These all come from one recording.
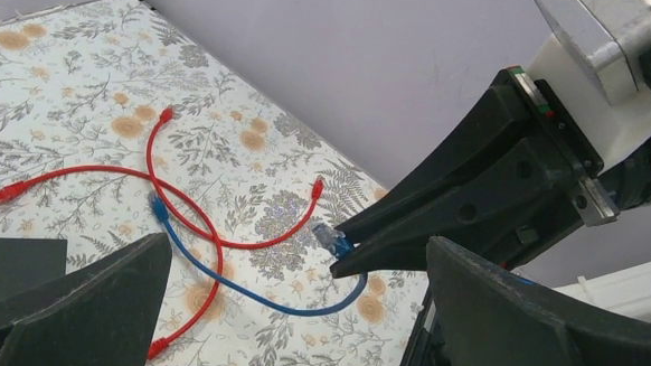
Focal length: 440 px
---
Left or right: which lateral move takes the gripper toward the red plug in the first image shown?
left
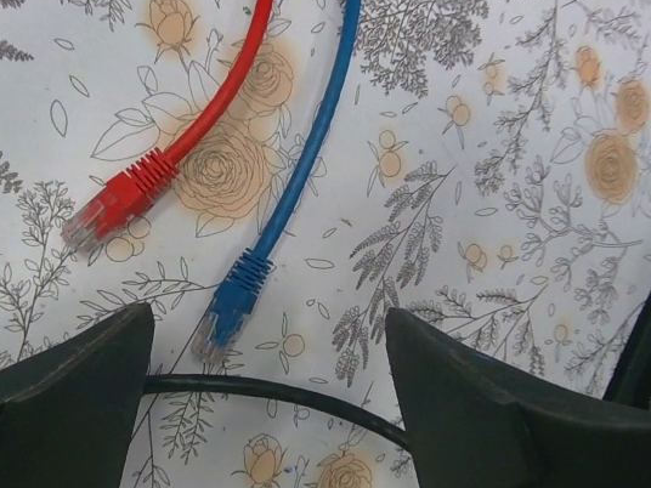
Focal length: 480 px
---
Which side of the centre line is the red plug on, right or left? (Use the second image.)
left
